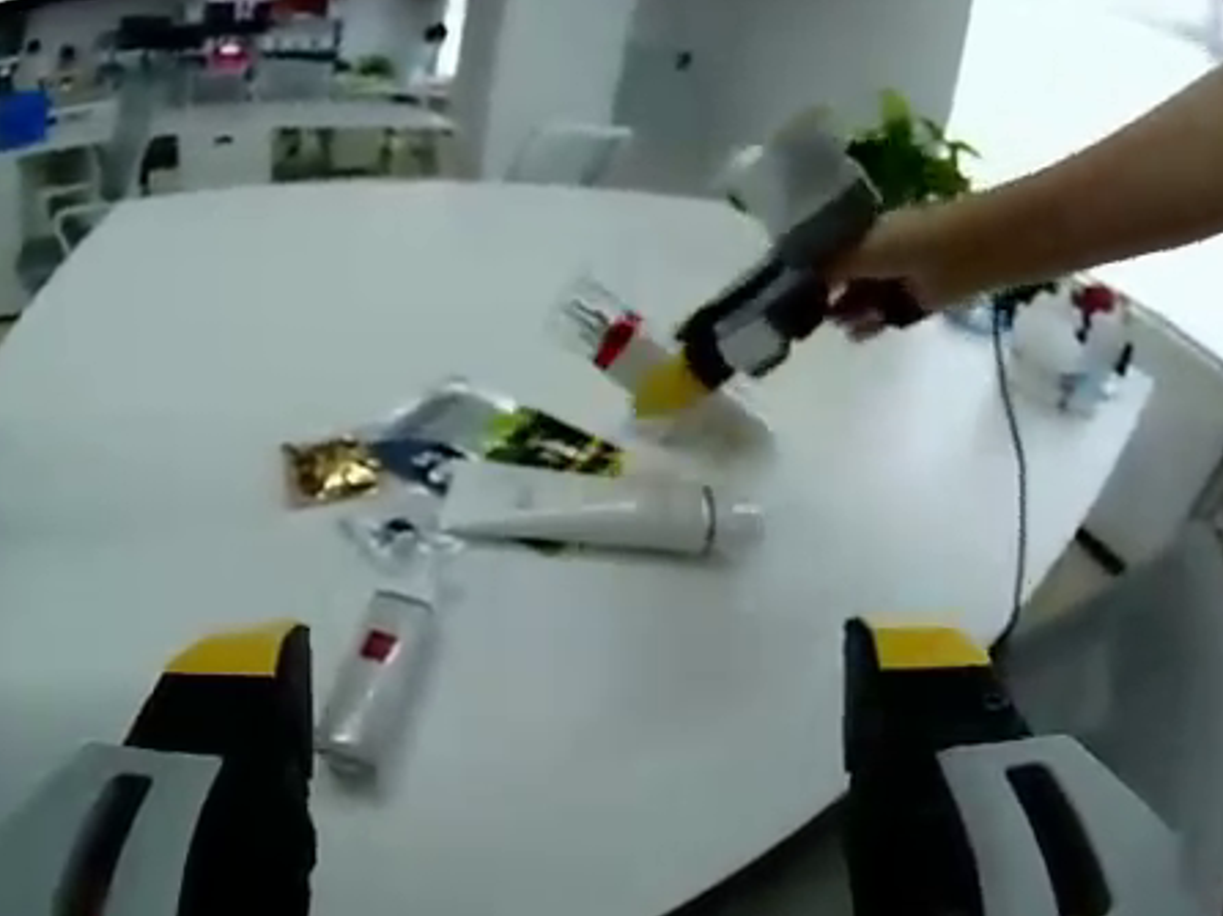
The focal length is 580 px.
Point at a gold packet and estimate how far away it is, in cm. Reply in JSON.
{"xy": [335, 467], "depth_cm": 34.7}
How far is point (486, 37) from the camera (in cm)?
249.4
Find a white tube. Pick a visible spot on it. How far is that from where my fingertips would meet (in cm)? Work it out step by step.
Where the fingertips would meet: pixel (550, 606), depth ≈ 12.4 cm
White tube: pixel (494, 500), depth ≈ 33.3 cm
Ahead = object depth − fingertip depth = 33.3 − 12.4 = 20.9 cm
Right of the fingertips ≈ -3.7 cm
Down from the fingertips ≈ 1.9 cm
Total distance = √(ahead² + right² + down²) = √(20.9² + (-3.7)² + 1.9²) = 21.3 cm
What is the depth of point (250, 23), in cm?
361.4
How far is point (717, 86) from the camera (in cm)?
283.2
